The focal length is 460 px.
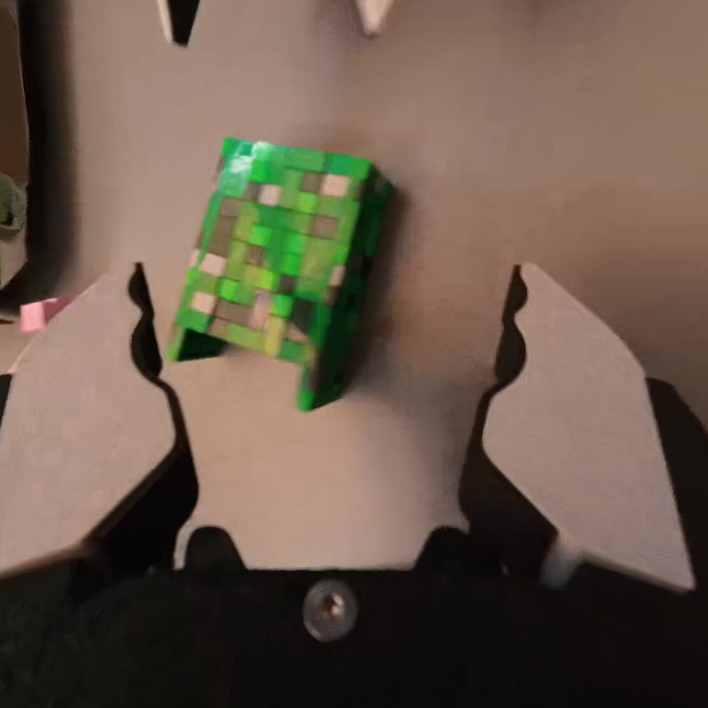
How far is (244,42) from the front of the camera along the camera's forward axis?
0.202m

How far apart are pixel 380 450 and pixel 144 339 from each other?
122 millimetres

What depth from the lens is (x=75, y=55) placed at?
235mm

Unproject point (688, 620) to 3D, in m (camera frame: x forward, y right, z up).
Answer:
(0.060, 0.038, -0.029)

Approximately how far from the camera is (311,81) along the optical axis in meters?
0.194

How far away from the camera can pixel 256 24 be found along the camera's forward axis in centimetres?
20.0

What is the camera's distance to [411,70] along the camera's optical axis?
0.180 metres

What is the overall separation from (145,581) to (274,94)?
208 millimetres

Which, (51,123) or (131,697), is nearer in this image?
(131,697)

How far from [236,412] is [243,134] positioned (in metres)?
0.131

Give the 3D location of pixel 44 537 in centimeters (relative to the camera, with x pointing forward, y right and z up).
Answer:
(6.1, -4.0, -2.3)

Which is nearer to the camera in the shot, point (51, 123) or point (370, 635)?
point (370, 635)

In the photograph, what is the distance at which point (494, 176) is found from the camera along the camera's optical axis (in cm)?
17.4

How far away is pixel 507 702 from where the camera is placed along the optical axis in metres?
0.050

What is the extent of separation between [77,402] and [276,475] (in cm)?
14.0

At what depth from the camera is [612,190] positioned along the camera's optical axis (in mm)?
163
